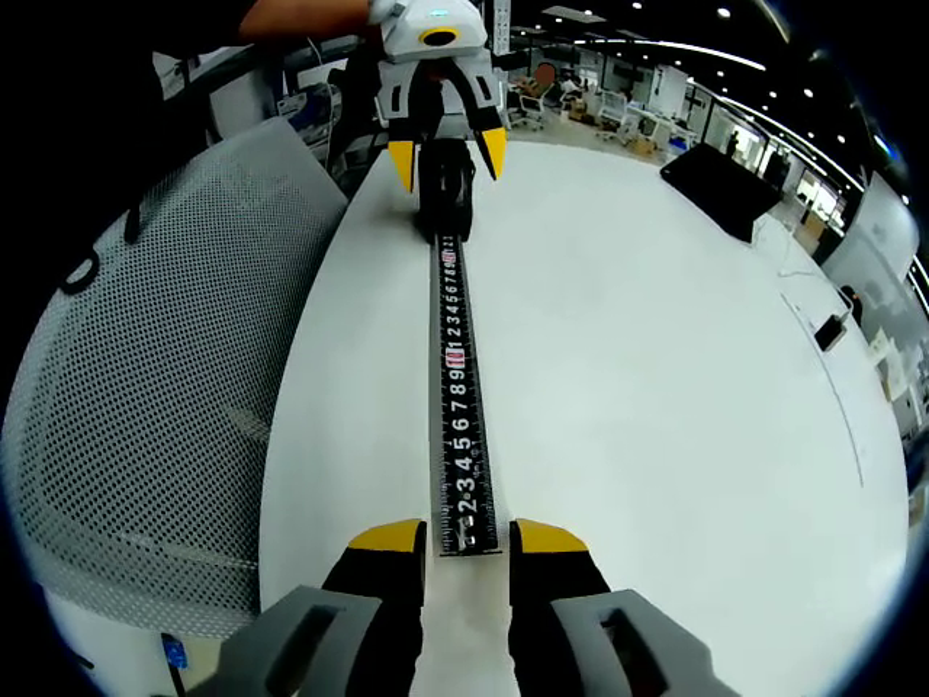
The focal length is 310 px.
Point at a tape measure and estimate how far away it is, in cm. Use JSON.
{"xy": [466, 492], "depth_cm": 13.2}
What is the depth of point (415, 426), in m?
0.159
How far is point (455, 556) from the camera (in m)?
0.120
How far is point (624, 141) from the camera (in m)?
2.447
